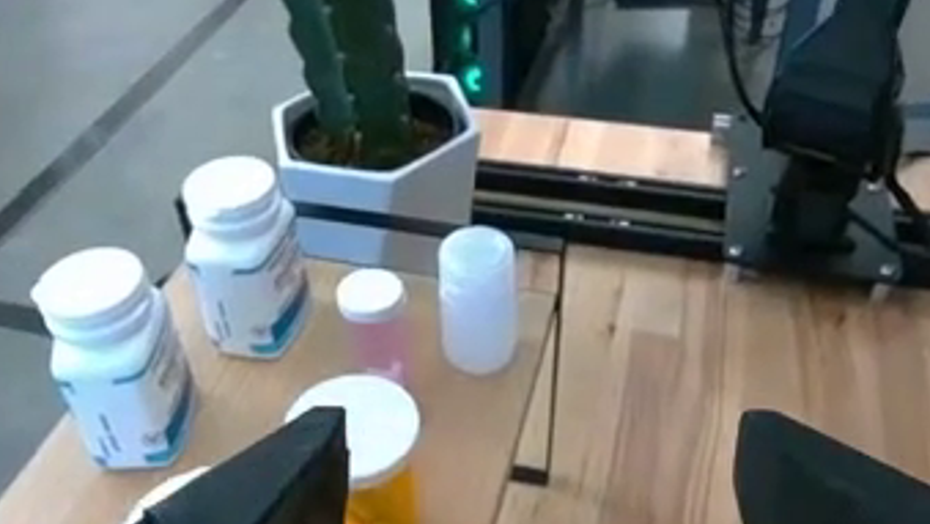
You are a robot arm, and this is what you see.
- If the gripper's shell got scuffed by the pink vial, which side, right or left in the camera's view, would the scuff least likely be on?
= right
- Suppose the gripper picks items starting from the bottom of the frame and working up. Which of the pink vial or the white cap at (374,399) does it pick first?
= the white cap
